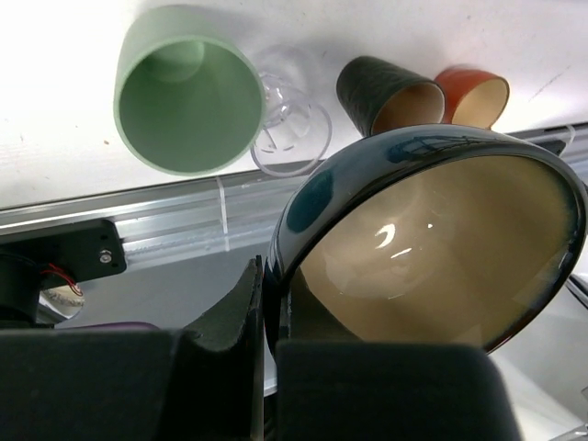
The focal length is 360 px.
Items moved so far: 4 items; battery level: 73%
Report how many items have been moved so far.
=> 4 items
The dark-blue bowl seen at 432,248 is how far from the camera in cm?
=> about 18.1 cm
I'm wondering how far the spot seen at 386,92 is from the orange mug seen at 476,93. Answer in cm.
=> about 11.7 cm
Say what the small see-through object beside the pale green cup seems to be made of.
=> It seems to be made of clear glass or plastic.
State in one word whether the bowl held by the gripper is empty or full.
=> Empty
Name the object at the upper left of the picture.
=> A pale green cup
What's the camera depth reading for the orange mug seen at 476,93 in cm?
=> about 32.5 cm
